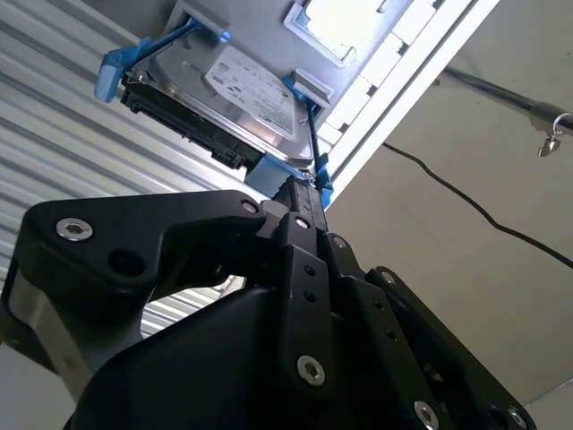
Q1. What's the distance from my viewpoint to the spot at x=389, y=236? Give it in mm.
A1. Approximately 1544 mm

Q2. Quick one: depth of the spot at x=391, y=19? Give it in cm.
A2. Approximately 28.3 cm

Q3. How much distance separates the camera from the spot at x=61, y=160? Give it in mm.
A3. Approximately 355 mm

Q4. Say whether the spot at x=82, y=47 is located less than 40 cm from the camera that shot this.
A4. Yes

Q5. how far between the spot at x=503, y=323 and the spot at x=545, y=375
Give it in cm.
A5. Approximately 72.9 cm

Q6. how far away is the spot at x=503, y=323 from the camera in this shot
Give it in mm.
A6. Approximately 1935 mm

